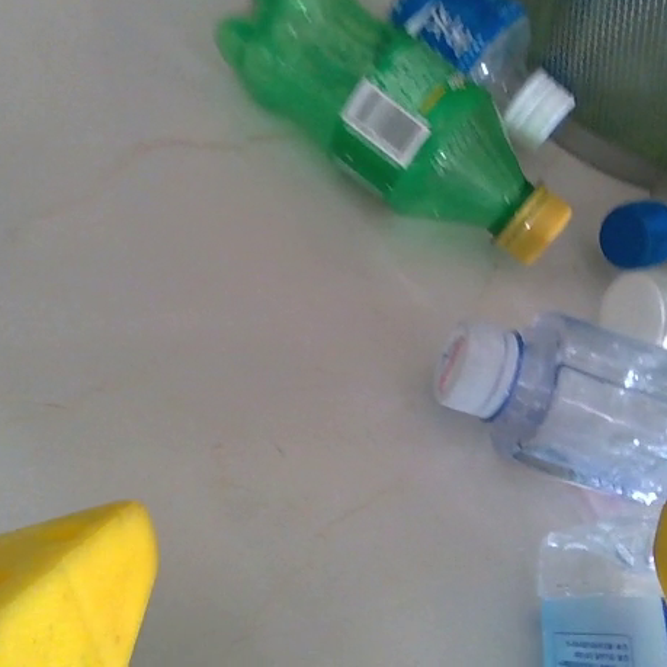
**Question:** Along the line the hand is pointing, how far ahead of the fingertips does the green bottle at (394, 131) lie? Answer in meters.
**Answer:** 0.152

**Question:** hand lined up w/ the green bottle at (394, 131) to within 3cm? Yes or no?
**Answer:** No.

